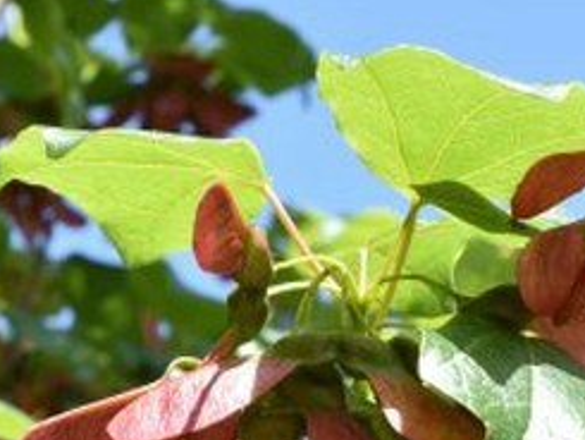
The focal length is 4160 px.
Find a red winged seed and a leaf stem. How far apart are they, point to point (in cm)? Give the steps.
Red winged seed: pixel (196, 398), depth ~ 54.1 cm
Leaf stem: pixel (397, 259), depth ~ 58.1 cm
Offset in the image plane ~ 3.5 cm
Depth offset = 58.1 - 54.1 = 4.0 cm
Distance = sqrt(offset in the image plane**2 + depth offset**2) = sqrt(3.5**2 + 4.0**2) = 5.3 cm
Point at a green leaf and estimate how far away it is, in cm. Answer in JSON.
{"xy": [462, 120], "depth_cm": 57.0}
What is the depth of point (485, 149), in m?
0.575
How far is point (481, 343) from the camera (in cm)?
54.7
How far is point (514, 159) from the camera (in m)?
0.574
